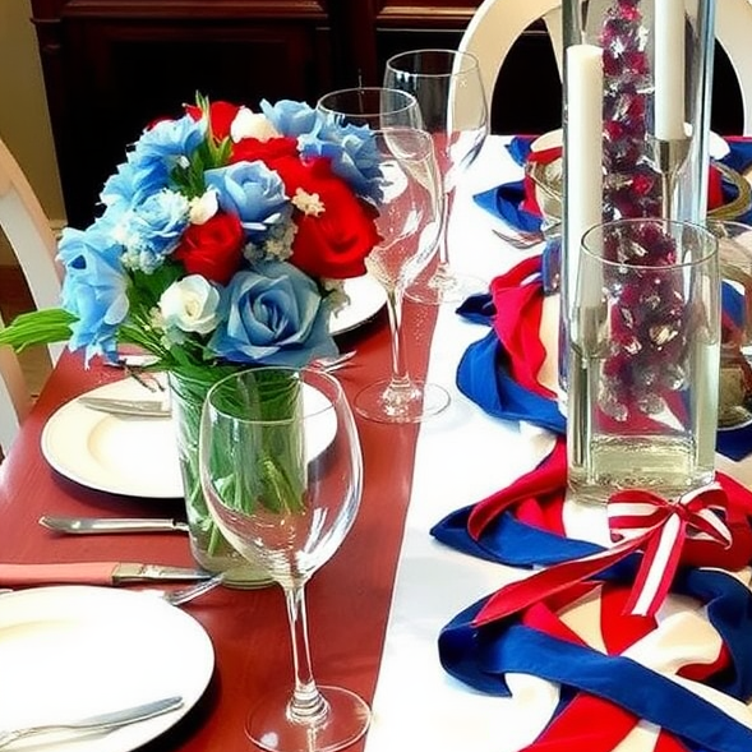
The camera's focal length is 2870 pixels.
Question: Is the white candlestick @ 581,155 or the clear glass vase @ 190,479 the larger object? Reply in plain English.
Answer: The white candlestick is bigger.

Question: From the clear glass vase @ 190,479, how far is the white candlestick @ 581,155? Reply in plain English.
Answer: roughly 1.2 feet

